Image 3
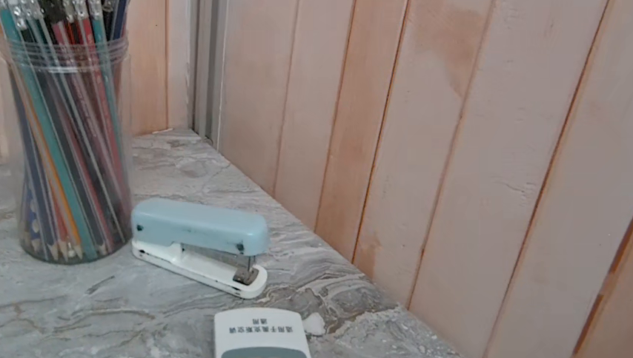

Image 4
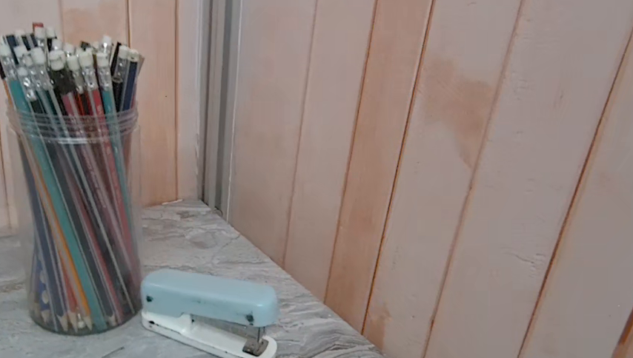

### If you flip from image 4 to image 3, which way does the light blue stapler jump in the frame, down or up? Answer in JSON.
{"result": "up"}

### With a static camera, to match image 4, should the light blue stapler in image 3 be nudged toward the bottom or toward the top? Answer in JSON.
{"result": "toward the bottom"}

